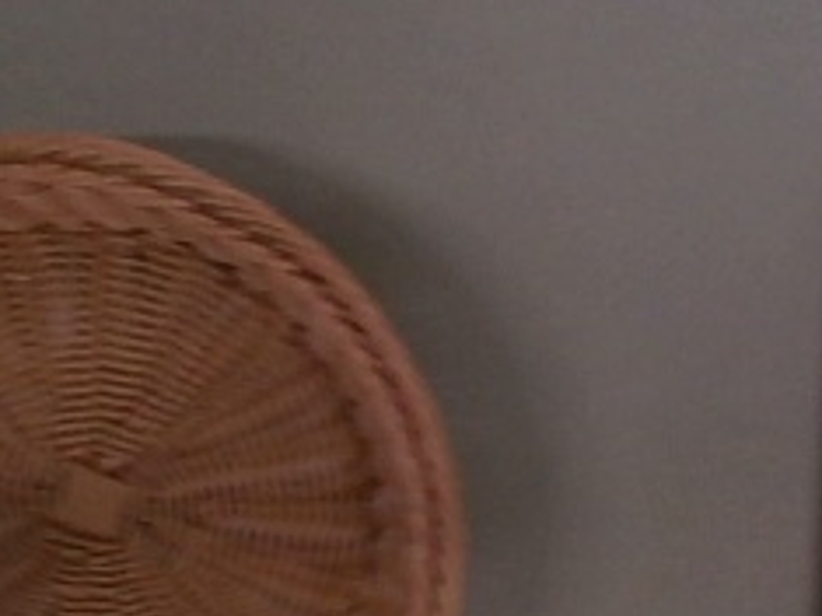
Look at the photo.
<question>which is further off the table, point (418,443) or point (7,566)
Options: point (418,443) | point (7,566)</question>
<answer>point (418,443)</answer>
